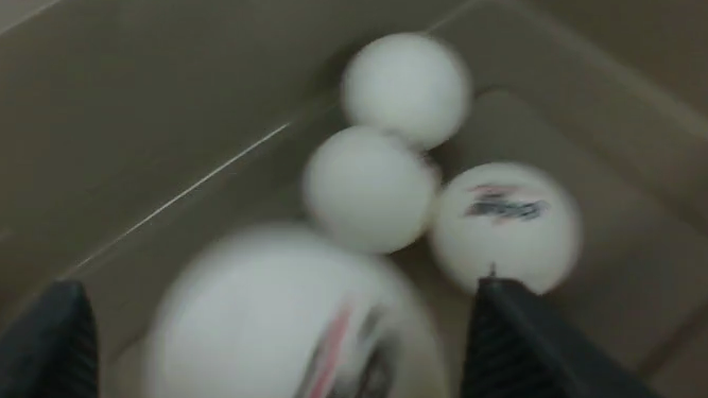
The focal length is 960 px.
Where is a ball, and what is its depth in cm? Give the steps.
Pixel: (407, 78)
Edge pixels: (349, 64), (468, 109)
Size in pixels = sqrt((468 - 349)^2 + (109 - 64)^2) = 127 px
True size ≈ 4.4 cm
Distance from the camera = focal length * true size / size in pixels = 960 * 4.4 / 127 = 33.3 cm
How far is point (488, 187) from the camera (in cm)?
28.9
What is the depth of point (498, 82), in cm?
35.4
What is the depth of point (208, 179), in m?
0.329
